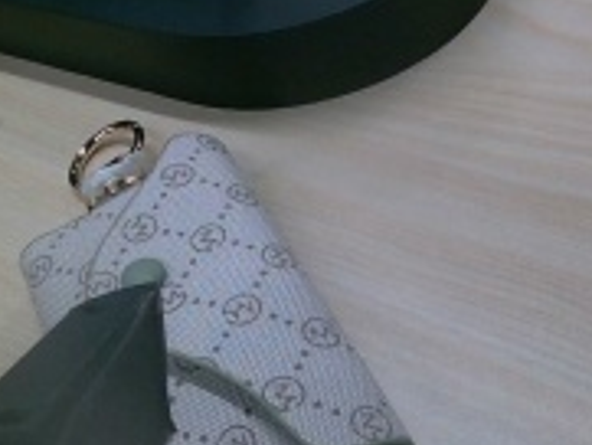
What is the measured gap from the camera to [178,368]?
153mm

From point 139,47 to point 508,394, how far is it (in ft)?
0.519

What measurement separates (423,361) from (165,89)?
135 millimetres

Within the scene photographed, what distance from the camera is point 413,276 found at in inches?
7.12

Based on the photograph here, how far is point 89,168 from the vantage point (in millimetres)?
238

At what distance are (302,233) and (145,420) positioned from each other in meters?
0.115

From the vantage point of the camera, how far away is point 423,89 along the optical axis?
0.222 metres

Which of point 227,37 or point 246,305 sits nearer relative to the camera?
point 246,305

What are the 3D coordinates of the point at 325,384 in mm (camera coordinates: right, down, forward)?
(6, 32, 140)

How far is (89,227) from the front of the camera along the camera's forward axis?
0.190 meters

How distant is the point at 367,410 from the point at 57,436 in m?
0.082

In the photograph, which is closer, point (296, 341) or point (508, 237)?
point (296, 341)

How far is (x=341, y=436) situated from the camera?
13.2cm

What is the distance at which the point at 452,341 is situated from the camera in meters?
0.167

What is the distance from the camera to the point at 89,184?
0.221m

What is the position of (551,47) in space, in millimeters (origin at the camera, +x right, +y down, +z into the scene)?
(80, -54, 220)

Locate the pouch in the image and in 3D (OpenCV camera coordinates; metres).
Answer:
(220, 381), at (-0.015, 0.033, 0.147)

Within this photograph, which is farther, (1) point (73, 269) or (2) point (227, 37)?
(2) point (227, 37)
